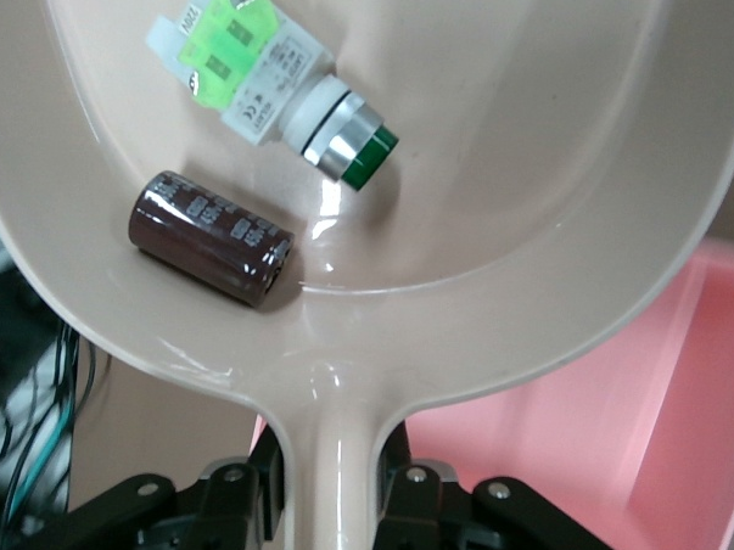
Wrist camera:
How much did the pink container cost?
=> I can't tell its price from the photo.
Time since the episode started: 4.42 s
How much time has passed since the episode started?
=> 4.42 s
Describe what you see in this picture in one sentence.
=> My black gripper is around the handle of a glossy beige pan-like vessel holding a brown cylindrical capacitor and a green-tipped electrical part with a bright green label, with a pink bin and some cables in the background.
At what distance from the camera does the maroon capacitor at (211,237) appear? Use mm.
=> 169
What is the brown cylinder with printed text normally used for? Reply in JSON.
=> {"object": "capacitor", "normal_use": "storing and releasing electrical charge in a circuit"}
